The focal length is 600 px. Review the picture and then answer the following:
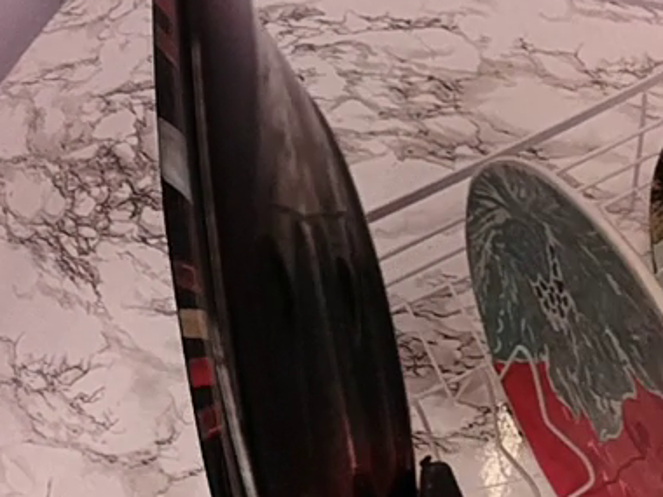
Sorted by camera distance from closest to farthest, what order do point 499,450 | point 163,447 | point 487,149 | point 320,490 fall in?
point 320,490 < point 499,450 < point 163,447 < point 487,149

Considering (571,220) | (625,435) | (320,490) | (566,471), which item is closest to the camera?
(320,490)

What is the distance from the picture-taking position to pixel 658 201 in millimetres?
327

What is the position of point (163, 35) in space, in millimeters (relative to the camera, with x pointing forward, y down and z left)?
(61, -23, 19)

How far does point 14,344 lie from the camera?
494 millimetres

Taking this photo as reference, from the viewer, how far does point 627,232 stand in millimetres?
391

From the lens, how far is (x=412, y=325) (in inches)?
16.10

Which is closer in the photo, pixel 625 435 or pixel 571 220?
pixel 571 220

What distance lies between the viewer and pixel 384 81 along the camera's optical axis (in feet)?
1.696

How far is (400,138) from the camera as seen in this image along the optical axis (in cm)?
48.3

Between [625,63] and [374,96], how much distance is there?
0.223 metres

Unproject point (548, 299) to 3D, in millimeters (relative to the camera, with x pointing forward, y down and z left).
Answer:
(276, 26, -104)

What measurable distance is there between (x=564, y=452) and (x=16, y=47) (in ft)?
2.891

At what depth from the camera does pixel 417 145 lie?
474 millimetres

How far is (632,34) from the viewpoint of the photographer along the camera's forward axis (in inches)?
18.42

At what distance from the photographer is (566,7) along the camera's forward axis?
501 millimetres

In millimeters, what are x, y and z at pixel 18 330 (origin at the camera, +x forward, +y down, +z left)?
(501, 80, 287)

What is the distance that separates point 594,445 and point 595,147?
24.8 cm

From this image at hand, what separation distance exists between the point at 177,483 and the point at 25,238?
30.6 cm

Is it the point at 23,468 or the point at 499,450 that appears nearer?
the point at 499,450

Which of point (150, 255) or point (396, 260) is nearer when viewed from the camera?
point (396, 260)

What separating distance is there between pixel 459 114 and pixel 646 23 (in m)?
0.203

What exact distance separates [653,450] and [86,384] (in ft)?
1.341
